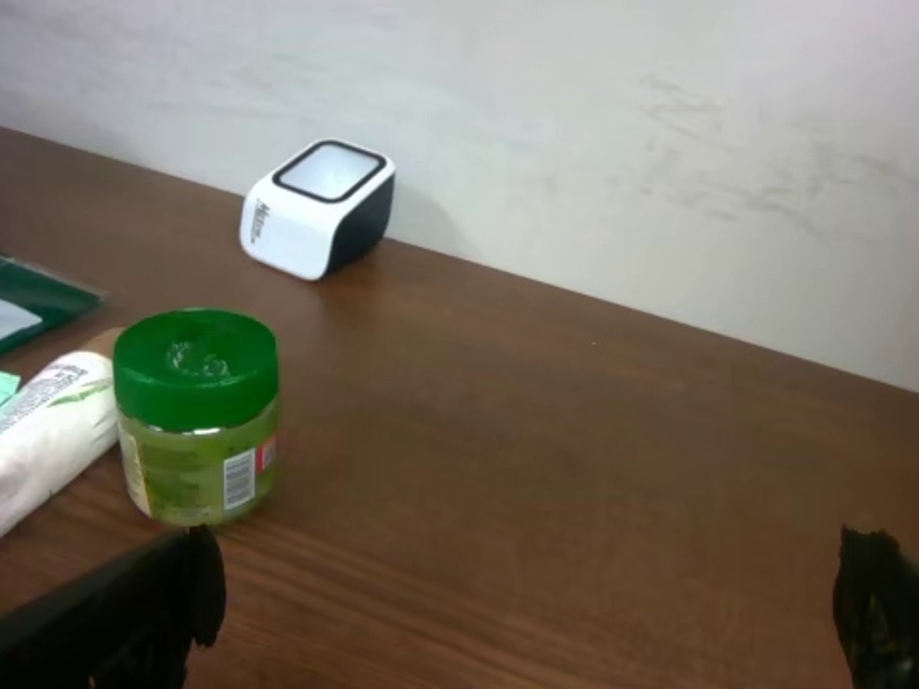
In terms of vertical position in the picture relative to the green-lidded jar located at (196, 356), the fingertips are further down.
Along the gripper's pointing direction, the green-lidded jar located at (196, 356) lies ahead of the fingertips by 16.7 cm.
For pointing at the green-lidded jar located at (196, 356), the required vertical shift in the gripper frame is down.
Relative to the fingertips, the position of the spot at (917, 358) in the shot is higher.
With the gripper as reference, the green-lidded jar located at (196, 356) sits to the left.
